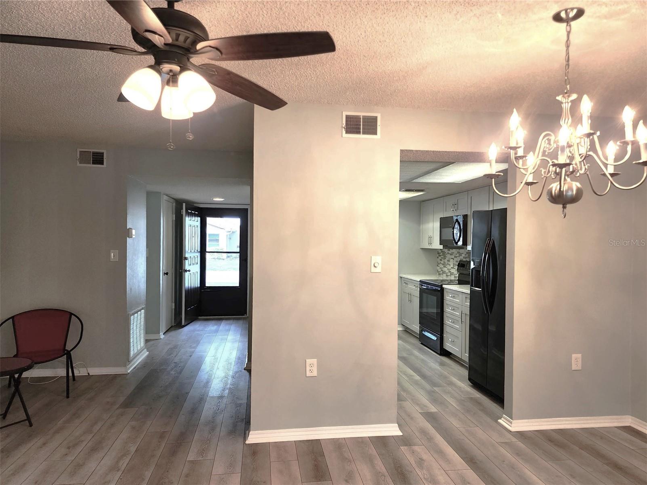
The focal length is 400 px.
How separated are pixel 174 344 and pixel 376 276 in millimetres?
3600

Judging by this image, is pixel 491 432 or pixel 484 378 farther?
pixel 484 378

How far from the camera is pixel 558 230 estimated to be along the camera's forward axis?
3048 millimetres

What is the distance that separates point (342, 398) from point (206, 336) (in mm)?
3555

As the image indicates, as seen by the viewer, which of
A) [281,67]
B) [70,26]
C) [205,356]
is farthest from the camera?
[205,356]

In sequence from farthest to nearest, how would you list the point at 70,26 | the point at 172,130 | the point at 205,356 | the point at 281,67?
1. the point at 205,356
2. the point at 172,130
3. the point at 281,67
4. the point at 70,26

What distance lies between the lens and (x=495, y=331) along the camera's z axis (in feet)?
11.7

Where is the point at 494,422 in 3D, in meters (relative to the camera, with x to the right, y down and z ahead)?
(1.34, 1.41, 3.14)

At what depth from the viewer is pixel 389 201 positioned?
9.62ft

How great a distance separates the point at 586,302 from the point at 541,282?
0.40 metres

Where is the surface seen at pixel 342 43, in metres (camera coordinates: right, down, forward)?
(0.10, -0.98, 1.97)

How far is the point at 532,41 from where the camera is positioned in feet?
6.37

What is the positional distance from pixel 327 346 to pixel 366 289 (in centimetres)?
50

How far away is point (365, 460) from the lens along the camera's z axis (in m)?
2.55

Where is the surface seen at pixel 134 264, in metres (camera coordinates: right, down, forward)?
(-2.09, 0.25, 4.42)

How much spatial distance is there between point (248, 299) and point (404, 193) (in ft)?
9.97

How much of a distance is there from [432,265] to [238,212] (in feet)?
11.8

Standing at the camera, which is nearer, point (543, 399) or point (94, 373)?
point (543, 399)

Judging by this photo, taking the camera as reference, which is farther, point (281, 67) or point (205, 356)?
point (205, 356)

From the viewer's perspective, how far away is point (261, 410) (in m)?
2.81

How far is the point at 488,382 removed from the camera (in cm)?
365

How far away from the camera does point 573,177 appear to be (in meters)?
3.01

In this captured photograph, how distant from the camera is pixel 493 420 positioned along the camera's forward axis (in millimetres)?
3159
